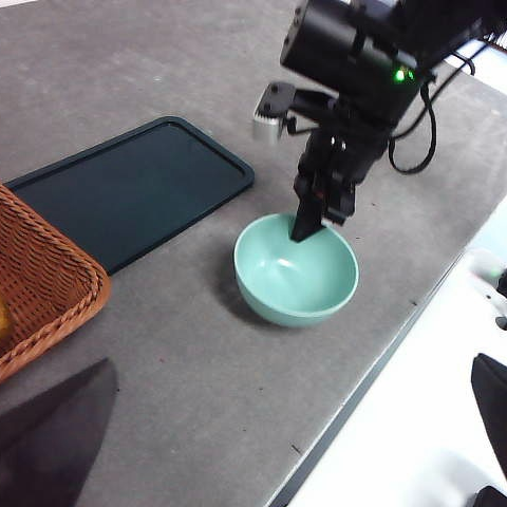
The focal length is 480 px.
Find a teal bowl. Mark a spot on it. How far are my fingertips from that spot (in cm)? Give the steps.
Where the fingertips would meet: at (300, 369), depth: about 12.3 cm
Teal bowl: at (296, 267), depth: about 50.1 cm
Forward = object depth - fingertip depth = 50.1 - 12.3 = 37.8 cm
Right of the fingertips: about -0.1 cm
Down from the fingertips: about -1.5 cm
Distance = sqrt(forward^2 + right^2 + down^2) = sqrt(37.8^2 + (-0.1)^2 + (-1.5)^2) = 37.8 cm
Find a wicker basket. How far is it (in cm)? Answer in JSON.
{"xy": [24, 269], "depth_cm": 43.6}
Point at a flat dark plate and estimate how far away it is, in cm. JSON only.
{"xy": [131, 185], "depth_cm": 55.8}
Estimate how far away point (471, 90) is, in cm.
93.6
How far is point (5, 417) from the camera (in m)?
0.09
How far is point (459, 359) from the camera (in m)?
0.50
